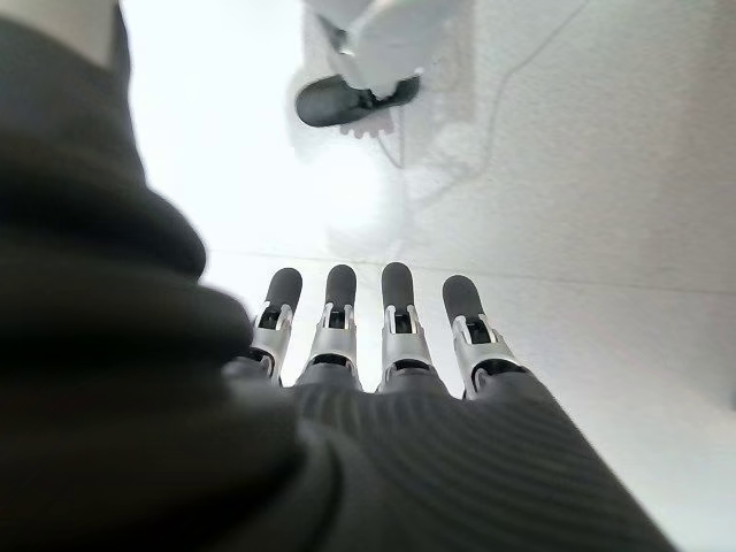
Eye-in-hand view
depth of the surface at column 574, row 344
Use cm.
64.4
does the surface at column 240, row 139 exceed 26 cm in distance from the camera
Yes.
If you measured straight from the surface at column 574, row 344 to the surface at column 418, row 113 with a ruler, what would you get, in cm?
48.2
